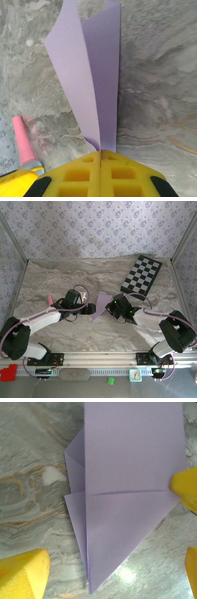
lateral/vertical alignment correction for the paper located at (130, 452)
right by 1.1 cm / up by 3.8 cm
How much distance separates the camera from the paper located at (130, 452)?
approximately 14.8 cm
